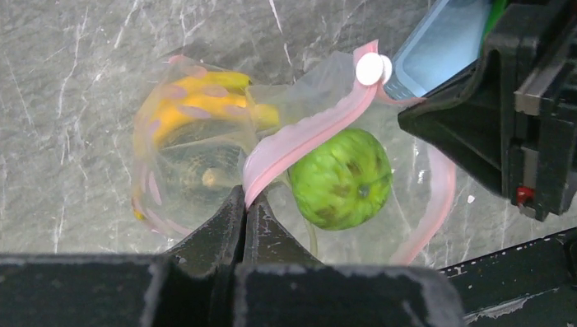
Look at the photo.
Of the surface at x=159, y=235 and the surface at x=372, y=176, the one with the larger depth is the surface at x=159, y=235.
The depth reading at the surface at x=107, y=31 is 39.7 cm.
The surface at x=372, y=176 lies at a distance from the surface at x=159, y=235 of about 28.3 cm.
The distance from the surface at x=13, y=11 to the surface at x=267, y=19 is 29.7 cm.
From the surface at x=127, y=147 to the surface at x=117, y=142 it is 1.3 cm.
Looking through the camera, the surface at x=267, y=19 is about 41.8 cm away.
